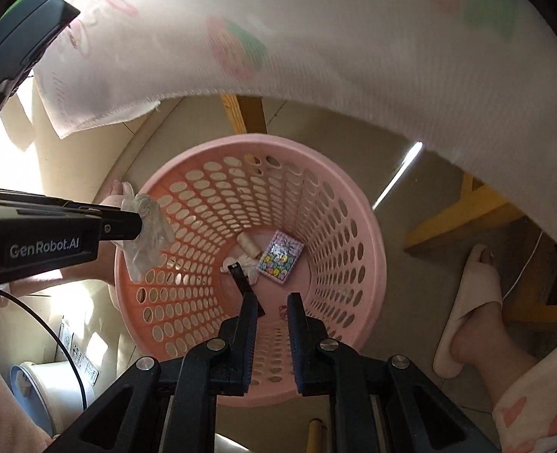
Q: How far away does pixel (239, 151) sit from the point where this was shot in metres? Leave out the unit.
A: 0.219
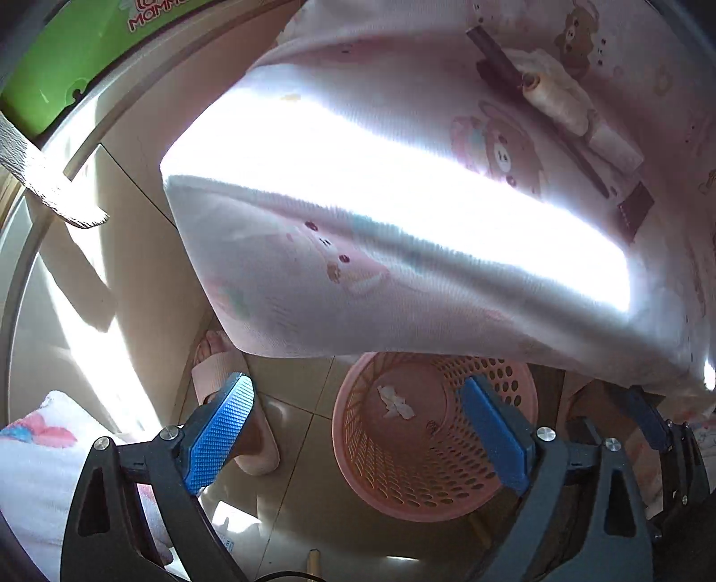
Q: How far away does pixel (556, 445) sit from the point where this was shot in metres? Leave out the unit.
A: 0.057
